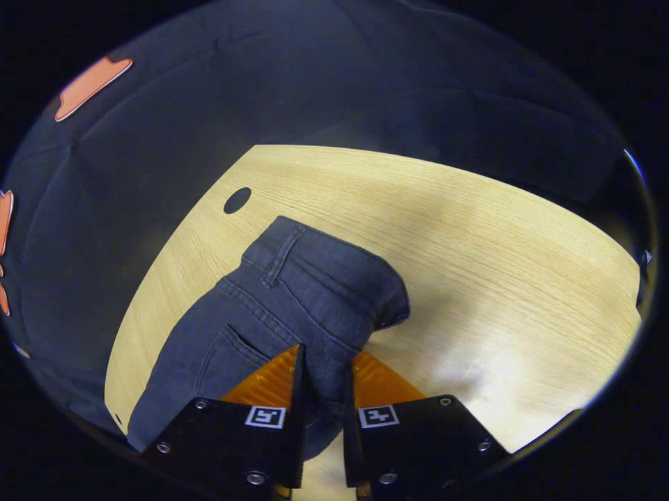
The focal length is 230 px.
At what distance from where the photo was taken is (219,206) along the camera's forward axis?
0.33 meters

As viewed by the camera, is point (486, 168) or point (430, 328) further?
point (486, 168)

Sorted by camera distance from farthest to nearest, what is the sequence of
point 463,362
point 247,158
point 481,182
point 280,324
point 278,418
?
point 247,158 → point 481,182 → point 280,324 → point 463,362 → point 278,418

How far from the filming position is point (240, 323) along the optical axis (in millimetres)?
170

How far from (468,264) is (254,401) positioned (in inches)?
6.72

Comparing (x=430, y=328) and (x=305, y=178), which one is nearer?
(x=430, y=328)

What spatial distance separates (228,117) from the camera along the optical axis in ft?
1.02

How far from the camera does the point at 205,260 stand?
0.882 ft

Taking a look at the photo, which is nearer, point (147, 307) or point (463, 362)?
point (463, 362)

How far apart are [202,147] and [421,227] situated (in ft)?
1.27

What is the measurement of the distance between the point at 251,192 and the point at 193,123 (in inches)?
7.69

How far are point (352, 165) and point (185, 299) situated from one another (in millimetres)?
297

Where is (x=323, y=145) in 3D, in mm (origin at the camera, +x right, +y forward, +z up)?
(-23, 477, 284)

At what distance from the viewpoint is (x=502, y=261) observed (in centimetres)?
14.0

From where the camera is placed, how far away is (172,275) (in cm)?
28.8

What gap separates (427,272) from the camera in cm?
16.1

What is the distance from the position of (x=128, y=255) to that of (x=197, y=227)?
17.3cm

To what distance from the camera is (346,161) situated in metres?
0.27

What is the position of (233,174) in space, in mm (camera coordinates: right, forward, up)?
(-188, 371, 166)

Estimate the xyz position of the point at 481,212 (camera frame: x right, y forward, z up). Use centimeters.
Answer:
(13.3, 16.8, 3.9)

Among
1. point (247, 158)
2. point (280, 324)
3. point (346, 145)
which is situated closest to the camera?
point (280, 324)

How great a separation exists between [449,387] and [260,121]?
0.53m

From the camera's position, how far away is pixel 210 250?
10.85 inches
